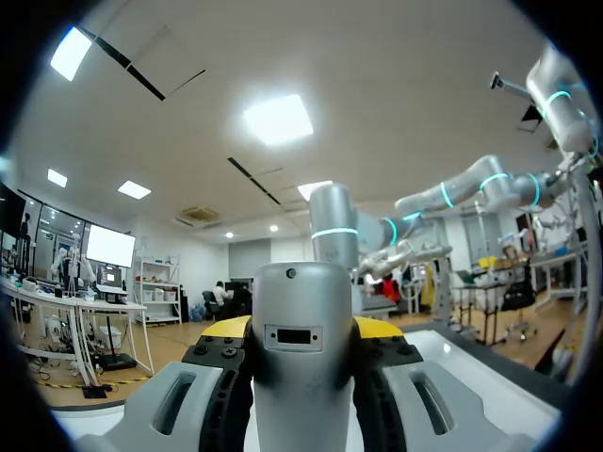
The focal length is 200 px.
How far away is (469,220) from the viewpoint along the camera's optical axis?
3.759 meters

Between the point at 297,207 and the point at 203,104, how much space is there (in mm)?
2921

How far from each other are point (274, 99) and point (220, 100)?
544mm

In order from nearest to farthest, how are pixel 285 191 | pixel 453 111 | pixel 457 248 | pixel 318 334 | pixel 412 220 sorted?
pixel 318 334 < pixel 412 220 < pixel 453 111 < pixel 285 191 < pixel 457 248

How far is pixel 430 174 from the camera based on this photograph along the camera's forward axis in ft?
9.805

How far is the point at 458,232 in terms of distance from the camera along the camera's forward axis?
408.4cm

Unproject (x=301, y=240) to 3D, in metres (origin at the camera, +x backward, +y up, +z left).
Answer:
(-5.567, -0.213, 0.145)

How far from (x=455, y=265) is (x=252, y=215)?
5.168 meters

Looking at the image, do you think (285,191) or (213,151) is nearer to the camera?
(213,151)

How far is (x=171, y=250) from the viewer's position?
4260mm

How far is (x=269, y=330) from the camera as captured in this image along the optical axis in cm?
7.7

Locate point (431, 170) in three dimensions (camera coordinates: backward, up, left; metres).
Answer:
(-2.873, 1.085, -2.176)

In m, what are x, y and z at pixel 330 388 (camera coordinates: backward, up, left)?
(-0.068, -0.068, -0.011)

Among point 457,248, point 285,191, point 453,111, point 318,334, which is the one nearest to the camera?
point 318,334

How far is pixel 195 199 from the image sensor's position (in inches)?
133.38

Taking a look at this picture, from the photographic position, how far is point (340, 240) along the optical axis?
0.392m

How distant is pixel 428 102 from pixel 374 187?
2054 millimetres

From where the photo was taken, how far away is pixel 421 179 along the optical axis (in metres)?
3.165

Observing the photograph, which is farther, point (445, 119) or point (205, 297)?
point (205, 297)

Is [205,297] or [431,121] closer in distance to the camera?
[431,121]

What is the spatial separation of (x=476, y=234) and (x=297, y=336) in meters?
5.393

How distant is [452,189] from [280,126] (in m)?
1.829

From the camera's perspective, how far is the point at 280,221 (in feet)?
15.560
